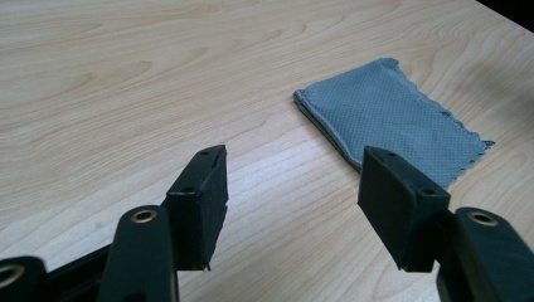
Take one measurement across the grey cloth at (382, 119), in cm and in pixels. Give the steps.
Actual size ≈ 12.2 cm
Endpoints: (333, 77), (452, 179)
Size in the image = √((452 - 333)² + (179 - 77)²) = 157 px
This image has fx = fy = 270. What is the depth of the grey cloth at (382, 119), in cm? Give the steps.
Distance = focal length · actual size / size in the image = 270 · 12.2 / 157 = 21.0 cm
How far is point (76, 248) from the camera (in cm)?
13.3
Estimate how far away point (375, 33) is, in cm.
31.4
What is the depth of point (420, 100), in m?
0.251
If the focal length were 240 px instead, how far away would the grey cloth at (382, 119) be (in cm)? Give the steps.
Distance = focal length · actual size / size in the image = 240 · 12.2 / 157 = 18.6 cm
